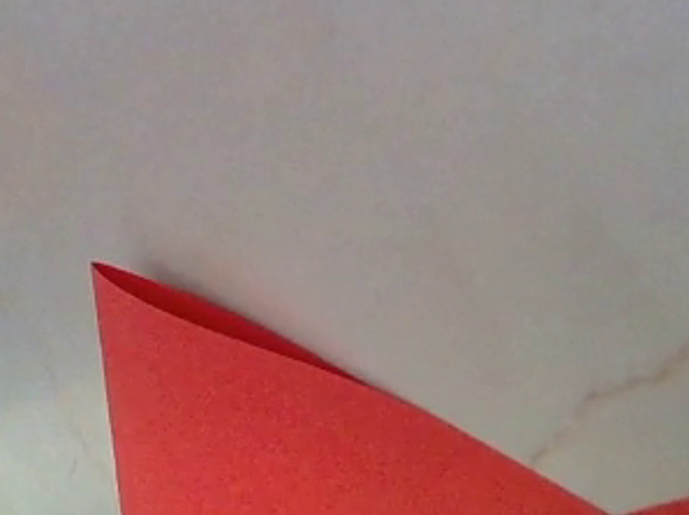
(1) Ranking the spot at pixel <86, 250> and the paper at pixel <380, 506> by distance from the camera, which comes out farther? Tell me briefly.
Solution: The spot at pixel <86, 250>, I'd say.
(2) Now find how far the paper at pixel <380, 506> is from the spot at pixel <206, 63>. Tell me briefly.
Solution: It comes to 0.043 m.
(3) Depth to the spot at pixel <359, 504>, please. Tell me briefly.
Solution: About 0.081 m from the camera.
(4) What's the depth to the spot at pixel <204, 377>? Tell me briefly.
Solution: 0.092 m or so.
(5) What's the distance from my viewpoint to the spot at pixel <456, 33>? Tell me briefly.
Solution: Approximately 0.063 m.
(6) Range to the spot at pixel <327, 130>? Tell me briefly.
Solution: Somewhere near 0.075 m.
